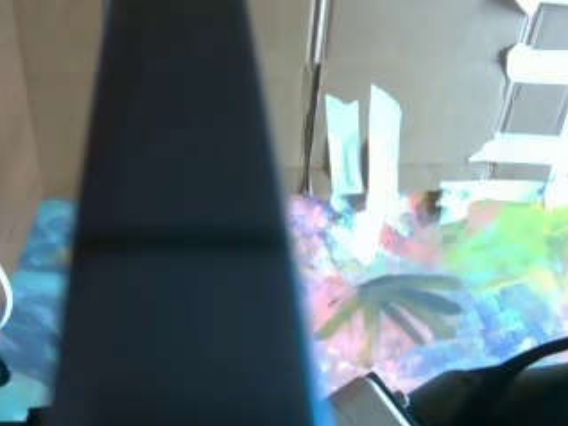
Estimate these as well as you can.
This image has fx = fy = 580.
Q1. between the point at (466,274) and the point at (543,49) which is further from camera
A. the point at (466,274)
B. the point at (543,49)
A1. A

Q2. Does the point at (506,160) fall at a range of less than 190 centimetres from the camera?
A. No
B. Yes
A2. B

Q3. Looking at this photo, what's the depth of the point at (464,74)?
A. 96.5 centimetres
B. 63.9 centimetres
C. 145.7 centimetres
A3. A

Q4. The point at (366,324) vs the point at (301,67), which is nearer the lens?
A. the point at (366,324)
B. the point at (301,67)
A4. B

